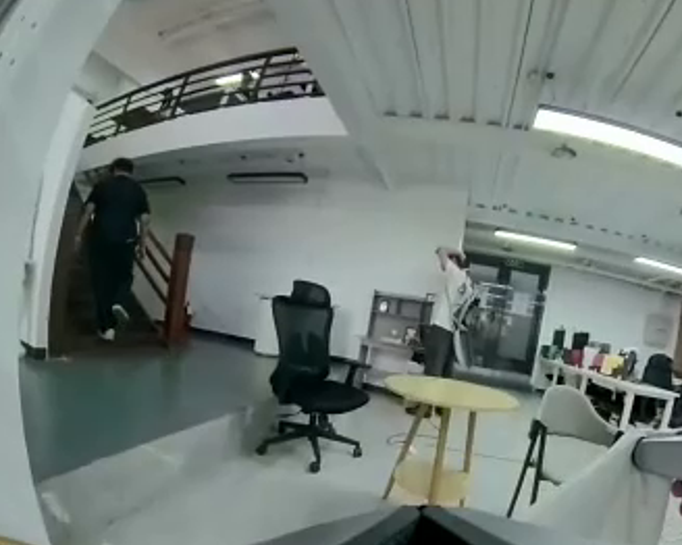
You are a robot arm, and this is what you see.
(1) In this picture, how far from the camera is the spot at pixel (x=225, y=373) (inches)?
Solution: 107 in
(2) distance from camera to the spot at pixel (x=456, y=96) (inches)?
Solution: 98 in
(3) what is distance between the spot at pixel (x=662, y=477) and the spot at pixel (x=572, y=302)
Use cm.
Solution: 525 cm
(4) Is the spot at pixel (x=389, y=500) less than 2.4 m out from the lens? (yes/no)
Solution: yes
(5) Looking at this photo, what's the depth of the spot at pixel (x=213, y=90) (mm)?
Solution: 4420 mm
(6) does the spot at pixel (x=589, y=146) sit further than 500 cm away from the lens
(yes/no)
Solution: no
